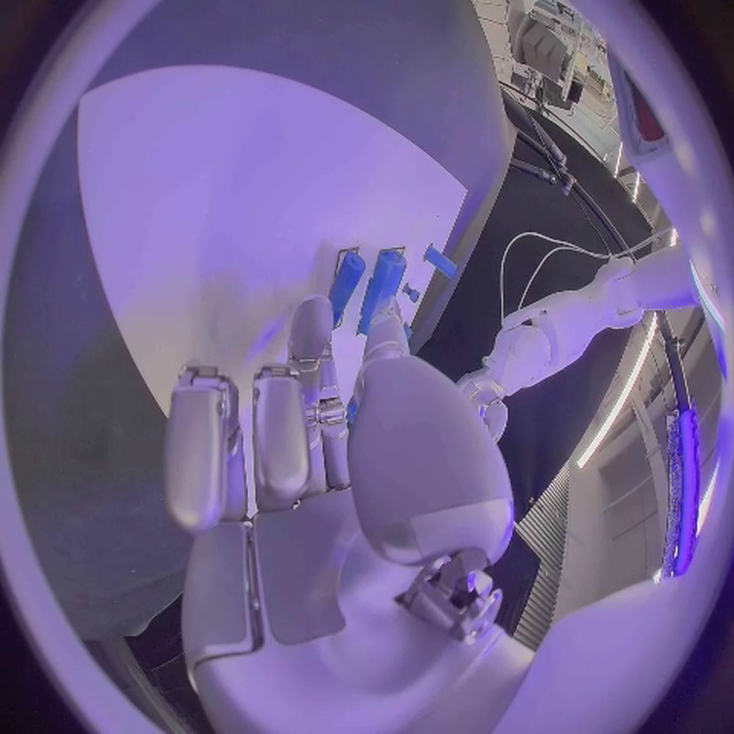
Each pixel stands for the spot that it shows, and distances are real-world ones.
| the spot at pixel (413, 220) / the spot at pixel (259, 185) distance | 165 millimeters |
| the spot at pixel (298, 196) / the spot at pixel (523, 274) distance | 765 millimeters |
| the spot at pixel (260, 329) / the spot at pixel (262, 350) distance | 15 millimeters |
| deeper of the spot at pixel (523, 274) and the spot at pixel (262, 350) | The spot at pixel (523, 274) |
| the spot at pixel (260, 329) camera distance | 117 millimeters |
| the spot at pixel (298, 196) depth from viewpoint | 89 millimeters |
| more distant of the spot at pixel (413, 220) / the spot at pixel (259, 185) | The spot at pixel (413, 220) |
| distance camera to the spot at pixel (451, 182) | 210 millimeters |
